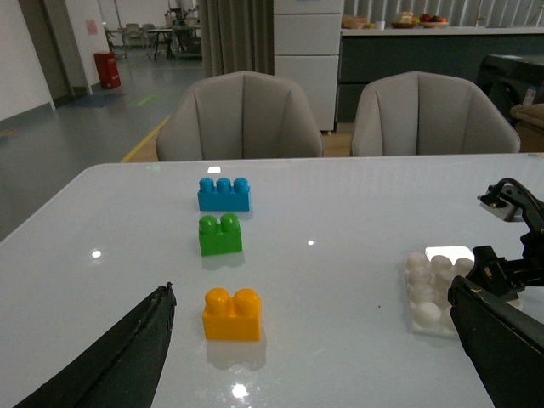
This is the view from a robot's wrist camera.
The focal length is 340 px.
Depth of the yellow block near 232,314 from the viewer? Answer: about 36.9 cm
If I'm looking through this camera, how far away is the green brick near 221,235? Answer: about 51.2 cm
What's the camera's distance to the point at 339,219? Answer: about 62.1 cm
Which one is closer up, the point at 221,138 or the point at 359,203? Answer: the point at 359,203
